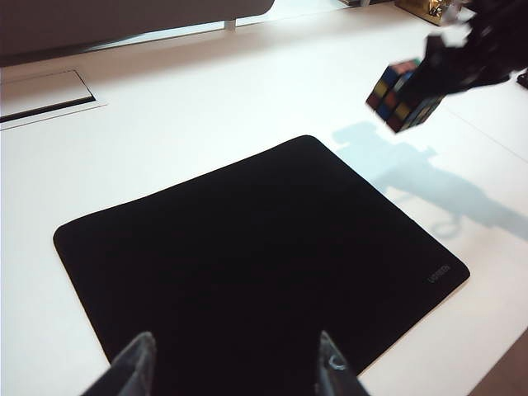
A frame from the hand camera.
Prompt: By how much, and which way, is the cube seen at (x=400, y=115) off to the side of the gripper?
Response: The lateral shift required before the jaws line up with the cube seen at (x=400, y=115) is 15.4 cm right.

Prompt: Report the distance the cube seen at (x=400, y=115) lies ahead of the fingertips along the gripper's heading.
Response: Depth-wise, along the approach, the cube seen at (x=400, y=115) lies in front of the fingers by 36.0 cm.

